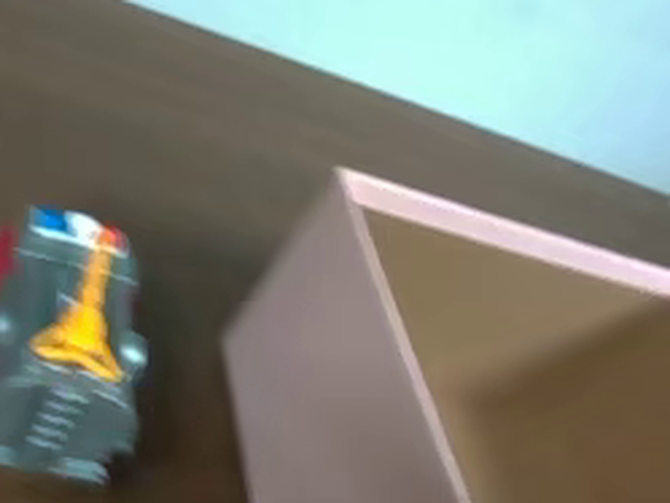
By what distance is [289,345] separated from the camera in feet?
1.103

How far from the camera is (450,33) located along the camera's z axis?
0.682m

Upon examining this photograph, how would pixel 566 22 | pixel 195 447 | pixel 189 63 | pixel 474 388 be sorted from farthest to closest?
1. pixel 566 22
2. pixel 189 63
3. pixel 474 388
4. pixel 195 447

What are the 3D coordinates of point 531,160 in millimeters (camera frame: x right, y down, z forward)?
(151, -72, 740)

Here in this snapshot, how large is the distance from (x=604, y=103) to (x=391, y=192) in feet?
1.521

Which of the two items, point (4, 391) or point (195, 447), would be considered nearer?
point (4, 391)

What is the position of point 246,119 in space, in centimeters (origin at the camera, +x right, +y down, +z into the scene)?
(-5.7, -8.3, 55.3)

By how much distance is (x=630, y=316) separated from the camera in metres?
0.431

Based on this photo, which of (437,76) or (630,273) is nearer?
(630,273)

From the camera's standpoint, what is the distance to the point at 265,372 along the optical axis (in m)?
0.350

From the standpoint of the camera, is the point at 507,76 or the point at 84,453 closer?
the point at 84,453

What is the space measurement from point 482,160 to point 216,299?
338 mm

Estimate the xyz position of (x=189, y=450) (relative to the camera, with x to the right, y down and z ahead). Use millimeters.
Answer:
(-56, 77, 334)

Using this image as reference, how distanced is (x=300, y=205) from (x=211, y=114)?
8.4 centimetres

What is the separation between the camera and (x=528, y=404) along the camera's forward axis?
0.459 m

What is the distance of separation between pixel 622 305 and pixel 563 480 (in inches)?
3.44

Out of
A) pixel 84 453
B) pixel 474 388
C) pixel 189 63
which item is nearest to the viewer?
pixel 84 453

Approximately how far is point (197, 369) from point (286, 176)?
186 mm

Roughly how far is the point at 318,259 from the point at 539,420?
0.182 meters

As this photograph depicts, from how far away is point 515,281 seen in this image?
402 millimetres

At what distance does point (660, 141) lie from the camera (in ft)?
2.630

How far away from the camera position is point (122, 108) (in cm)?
48.8

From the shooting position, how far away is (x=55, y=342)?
9.29 inches
